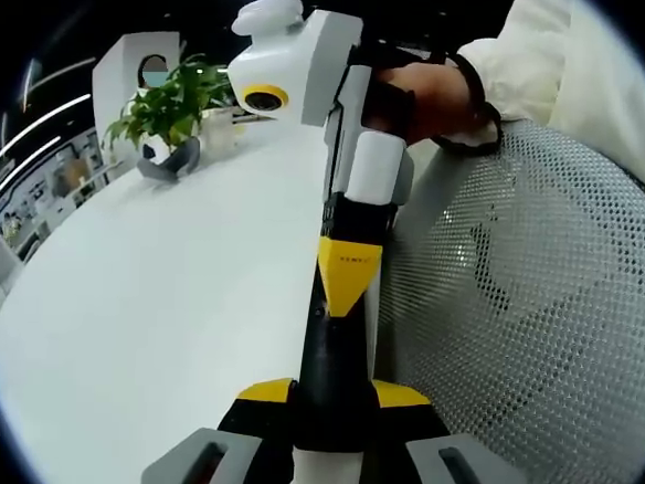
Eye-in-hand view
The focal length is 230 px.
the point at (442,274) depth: 153 mm
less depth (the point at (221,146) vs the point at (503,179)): The point at (503,179)
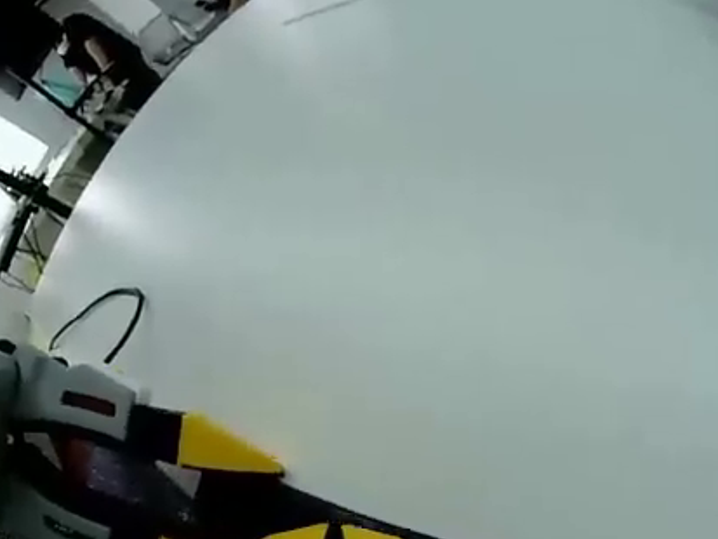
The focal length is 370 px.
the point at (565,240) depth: 148 mm
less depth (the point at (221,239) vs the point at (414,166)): The point at (414,166)
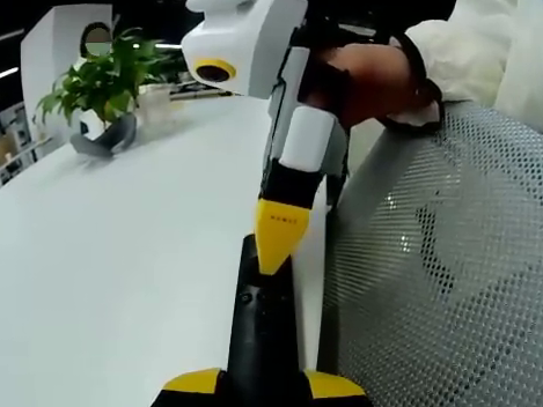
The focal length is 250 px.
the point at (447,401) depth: 66 mm
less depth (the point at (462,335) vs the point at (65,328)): The point at (462,335)
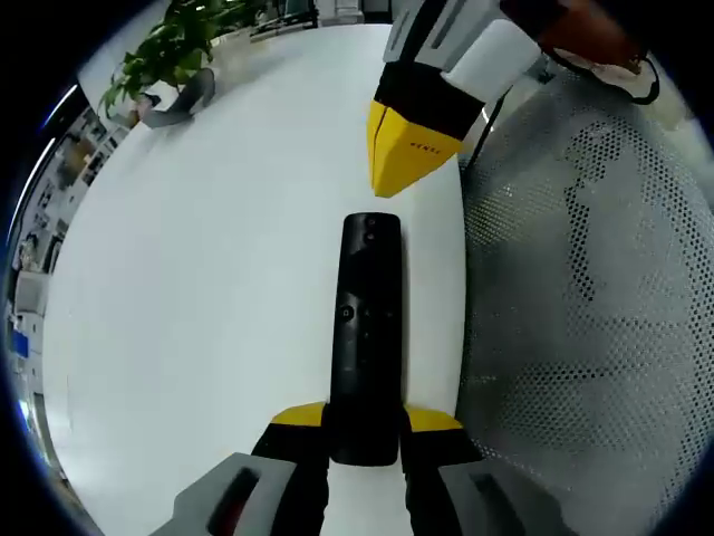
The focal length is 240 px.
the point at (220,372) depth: 136 mm
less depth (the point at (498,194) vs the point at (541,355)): The point at (541,355)
